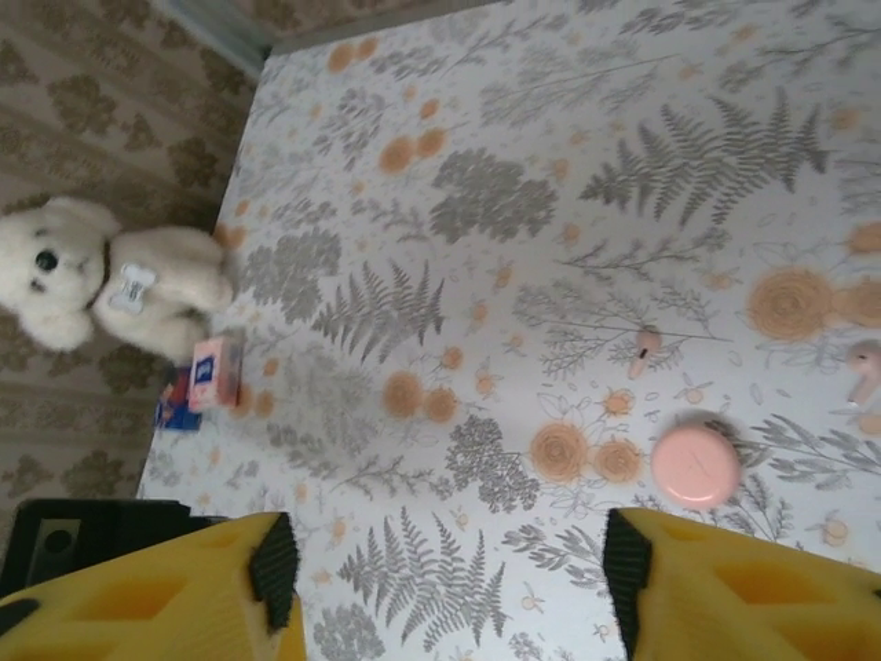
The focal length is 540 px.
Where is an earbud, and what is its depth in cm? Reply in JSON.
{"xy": [647, 338], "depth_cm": 35.4}
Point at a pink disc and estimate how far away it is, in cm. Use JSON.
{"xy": [695, 467], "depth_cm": 31.2}
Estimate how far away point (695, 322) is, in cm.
34.9
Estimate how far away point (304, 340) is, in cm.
54.3
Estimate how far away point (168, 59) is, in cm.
67.3
